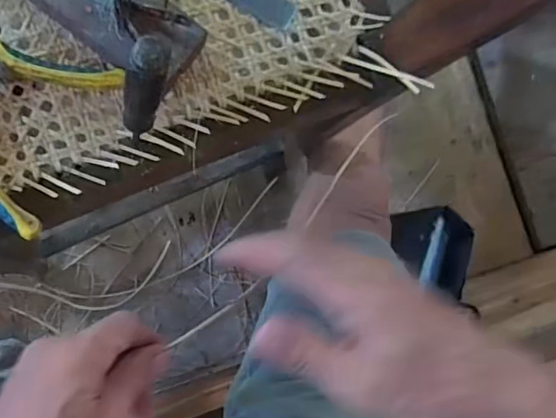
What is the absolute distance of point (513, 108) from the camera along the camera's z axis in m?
0.94

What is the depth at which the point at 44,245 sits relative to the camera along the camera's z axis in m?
0.60

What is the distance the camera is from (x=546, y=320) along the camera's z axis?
651 millimetres

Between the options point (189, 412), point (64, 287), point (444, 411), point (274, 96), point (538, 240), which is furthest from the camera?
point (538, 240)

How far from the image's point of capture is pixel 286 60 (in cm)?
40.5

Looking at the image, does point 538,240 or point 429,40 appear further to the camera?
point 538,240

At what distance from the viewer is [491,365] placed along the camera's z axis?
26.7cm

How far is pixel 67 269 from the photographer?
0.73 meters

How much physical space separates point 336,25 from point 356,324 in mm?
256

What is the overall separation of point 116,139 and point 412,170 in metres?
0.63

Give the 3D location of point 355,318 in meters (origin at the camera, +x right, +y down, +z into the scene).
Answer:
(0.038, 0.058, 0.264)

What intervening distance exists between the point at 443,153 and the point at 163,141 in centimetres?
66.7

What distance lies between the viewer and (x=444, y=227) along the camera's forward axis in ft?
2.27

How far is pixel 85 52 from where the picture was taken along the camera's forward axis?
0.36 meters

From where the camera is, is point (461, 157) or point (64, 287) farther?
point (461, 157)

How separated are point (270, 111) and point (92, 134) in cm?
13.8

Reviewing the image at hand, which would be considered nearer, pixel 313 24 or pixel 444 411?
pixel 444 411

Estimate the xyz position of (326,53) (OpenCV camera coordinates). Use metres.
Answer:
(0.033, -0.120, 0.414)

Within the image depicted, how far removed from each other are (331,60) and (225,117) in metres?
0.10

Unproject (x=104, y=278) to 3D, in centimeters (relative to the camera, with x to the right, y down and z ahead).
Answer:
(-28.1, 11.2, 74.6)

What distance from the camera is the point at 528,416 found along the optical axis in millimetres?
261

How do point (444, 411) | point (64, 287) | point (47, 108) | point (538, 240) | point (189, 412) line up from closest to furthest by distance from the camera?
point (444, 411), point (47, 108), point (189, 412), point (64, 287), point (538, 240)
